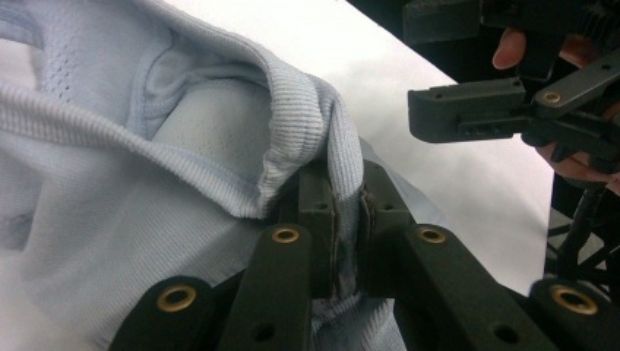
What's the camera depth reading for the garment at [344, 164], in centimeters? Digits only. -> 9.3
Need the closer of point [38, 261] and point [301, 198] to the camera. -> point [301, 198]
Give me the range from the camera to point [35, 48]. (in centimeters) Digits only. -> 18.8
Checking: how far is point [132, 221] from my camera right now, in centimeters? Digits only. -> 12.2
